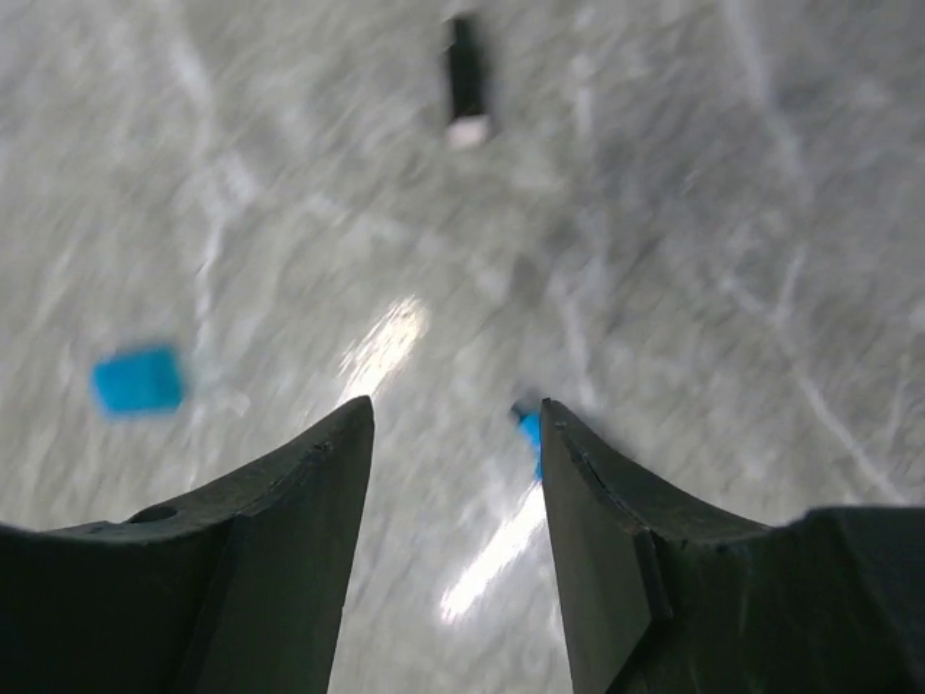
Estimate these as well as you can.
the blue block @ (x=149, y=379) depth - 23.1 cm
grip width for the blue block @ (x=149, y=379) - 3.5 cm
